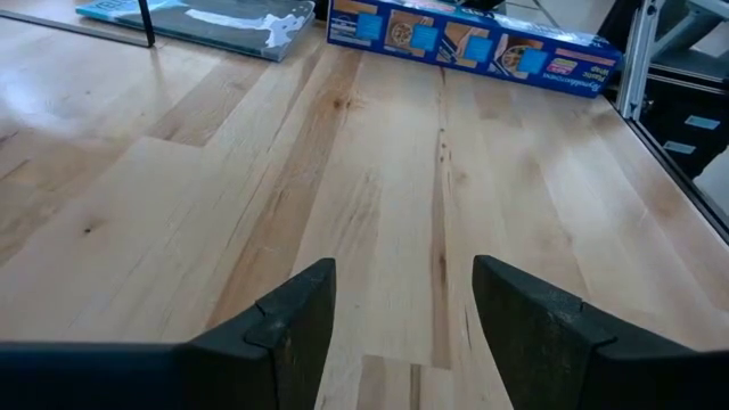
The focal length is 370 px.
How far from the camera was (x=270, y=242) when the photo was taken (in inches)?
8.37

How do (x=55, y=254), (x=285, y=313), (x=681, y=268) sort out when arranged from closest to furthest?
(x=285, y=313) → (x=55, y=254) → (x=681, y=268)

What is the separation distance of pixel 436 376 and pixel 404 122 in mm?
229

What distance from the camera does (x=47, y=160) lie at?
228 millimetres

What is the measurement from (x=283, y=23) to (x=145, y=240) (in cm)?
33.9

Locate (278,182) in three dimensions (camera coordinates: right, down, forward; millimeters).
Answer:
(-60, -17, 251)

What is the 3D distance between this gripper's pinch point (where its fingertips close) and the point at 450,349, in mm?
96

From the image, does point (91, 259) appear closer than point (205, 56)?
Yes

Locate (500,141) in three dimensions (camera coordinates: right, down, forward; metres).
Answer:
(0.125, -0.062, 0.345)

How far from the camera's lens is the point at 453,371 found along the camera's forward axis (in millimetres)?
175

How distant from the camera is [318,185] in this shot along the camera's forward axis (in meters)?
0.256

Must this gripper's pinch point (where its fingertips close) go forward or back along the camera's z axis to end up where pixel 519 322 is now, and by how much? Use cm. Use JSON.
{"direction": "back", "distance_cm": 3.1}

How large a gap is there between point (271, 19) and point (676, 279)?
0.470 metres

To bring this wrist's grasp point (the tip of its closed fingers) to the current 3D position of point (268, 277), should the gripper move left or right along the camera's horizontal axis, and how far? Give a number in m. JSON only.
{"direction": "left", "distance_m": 0.062}

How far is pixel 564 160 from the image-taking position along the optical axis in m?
0.341

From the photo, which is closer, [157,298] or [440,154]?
[157,298]

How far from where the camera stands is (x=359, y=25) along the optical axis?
1.414 ft

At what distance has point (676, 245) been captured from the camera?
10.90 inches

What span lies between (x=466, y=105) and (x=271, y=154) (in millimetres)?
221

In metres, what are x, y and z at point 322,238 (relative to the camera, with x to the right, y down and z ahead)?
(-0.026, 0.018, 0.222)

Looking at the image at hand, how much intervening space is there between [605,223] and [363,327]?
0.704 ft

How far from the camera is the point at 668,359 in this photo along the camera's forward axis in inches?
1.74

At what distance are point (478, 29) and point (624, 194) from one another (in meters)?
0.241

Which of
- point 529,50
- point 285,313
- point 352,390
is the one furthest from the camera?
point 529,50

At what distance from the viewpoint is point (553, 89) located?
461mm

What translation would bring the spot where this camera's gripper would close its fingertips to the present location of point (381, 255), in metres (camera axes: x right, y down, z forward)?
(-0.002, 0.009, 0.110)

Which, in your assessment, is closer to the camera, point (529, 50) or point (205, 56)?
point (205, 56)
